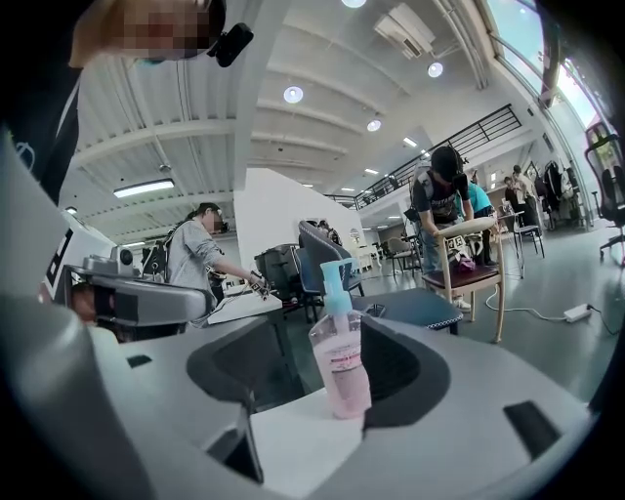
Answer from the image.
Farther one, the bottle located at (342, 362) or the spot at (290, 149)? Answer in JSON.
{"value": "spot at (290, 149)"}

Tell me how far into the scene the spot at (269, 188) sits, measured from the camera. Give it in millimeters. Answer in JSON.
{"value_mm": 3460}

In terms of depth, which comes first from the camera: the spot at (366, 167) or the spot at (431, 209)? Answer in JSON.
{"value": "spot at (431, 209)"}

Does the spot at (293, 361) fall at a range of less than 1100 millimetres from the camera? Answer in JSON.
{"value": true}

